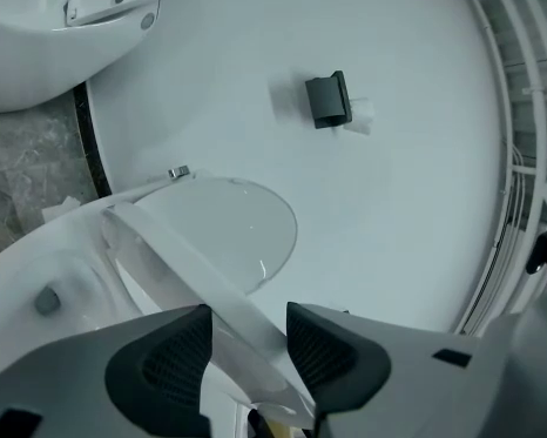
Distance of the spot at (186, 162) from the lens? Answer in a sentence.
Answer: The camera sees the spot at (186, 162) at a depth of 61.7 centimeters.
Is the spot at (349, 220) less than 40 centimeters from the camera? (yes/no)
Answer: no
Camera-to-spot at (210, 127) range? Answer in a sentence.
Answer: The depth of the spot at (210, 127) is 58.6 centimeters.
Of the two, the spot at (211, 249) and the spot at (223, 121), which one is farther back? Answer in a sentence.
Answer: In terms of distance to the camera, between the spot at (211, 249) and the spot at (223, 121) the larger belongs to the spot at (223, 121).
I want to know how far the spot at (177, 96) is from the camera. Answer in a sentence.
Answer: The distance between the lens and the spot at (177, 96) is 52.9 centimeters.
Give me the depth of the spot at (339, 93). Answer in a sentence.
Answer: The camera is separated from the spot at (339, 93) by 50.6 centimeters.
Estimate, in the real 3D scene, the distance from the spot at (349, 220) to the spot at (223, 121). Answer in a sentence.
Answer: The estimated distance from the spot at (223, 121) to the spot at (349, 220) is 65.9 centimeters.
